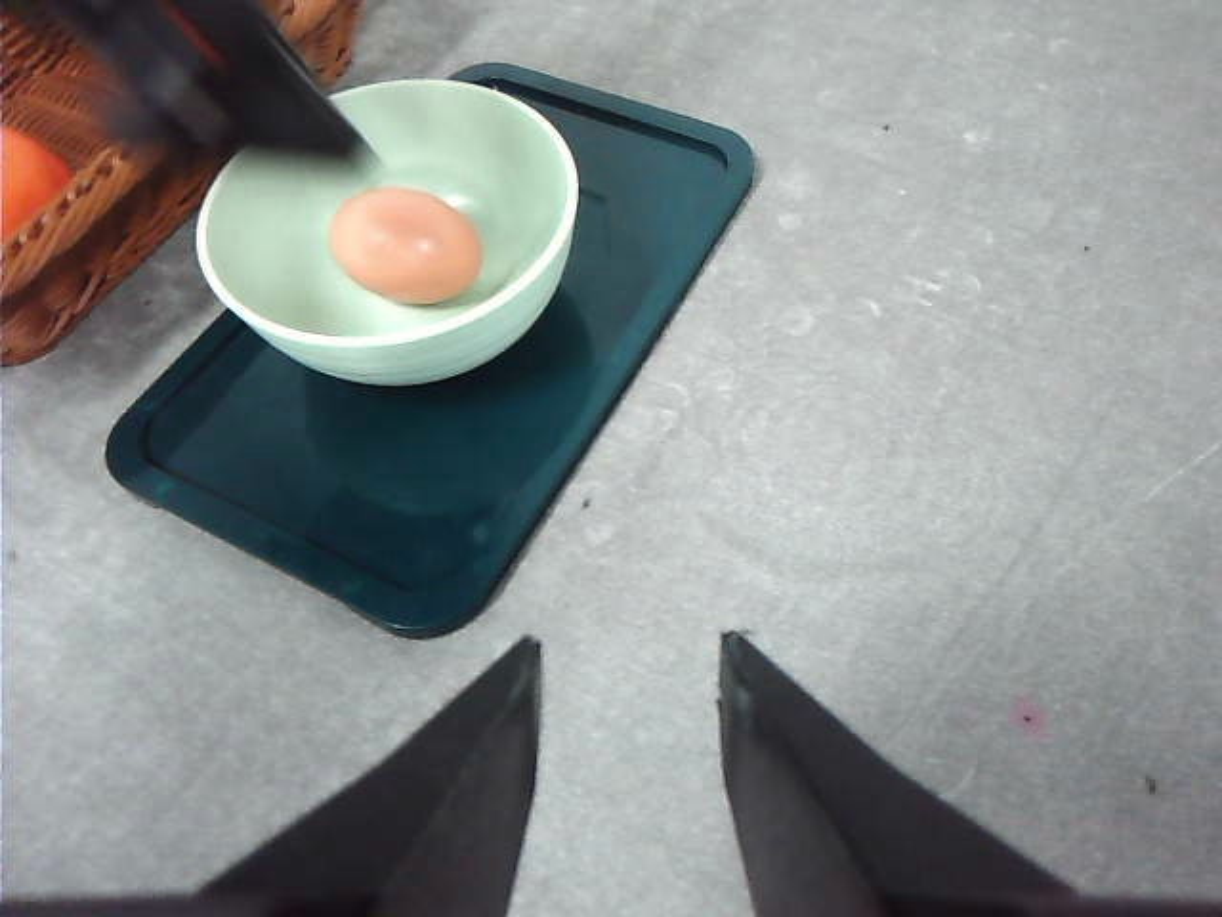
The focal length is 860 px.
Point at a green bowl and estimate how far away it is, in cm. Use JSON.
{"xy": [424, 346], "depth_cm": 28.0}
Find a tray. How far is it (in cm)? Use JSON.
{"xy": [438, 516], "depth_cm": 30.6}
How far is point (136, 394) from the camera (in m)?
0.344
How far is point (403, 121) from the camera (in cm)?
34.6
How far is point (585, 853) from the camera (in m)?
0.252
